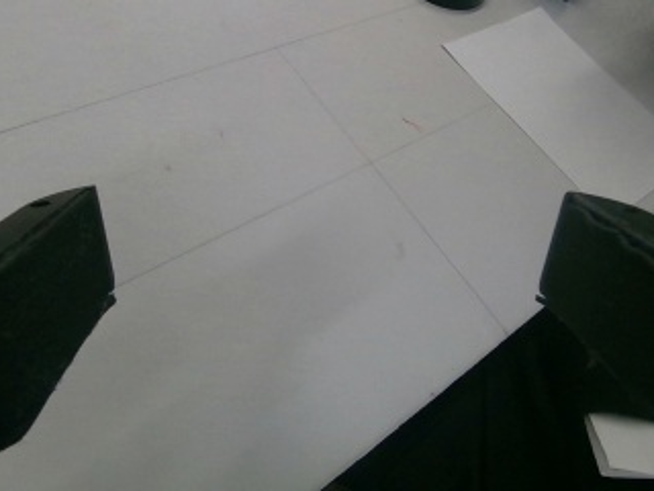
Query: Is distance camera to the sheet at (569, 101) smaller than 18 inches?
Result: Yes
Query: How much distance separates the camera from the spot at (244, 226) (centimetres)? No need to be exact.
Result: 20 centimetres
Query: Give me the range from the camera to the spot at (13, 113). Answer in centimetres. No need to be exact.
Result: 19 centimetres
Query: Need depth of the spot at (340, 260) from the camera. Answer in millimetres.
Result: 205 millimetres
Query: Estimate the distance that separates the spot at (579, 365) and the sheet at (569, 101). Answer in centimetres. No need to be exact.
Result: 17 centimetres
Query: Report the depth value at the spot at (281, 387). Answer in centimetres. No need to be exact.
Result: 17 centimetres
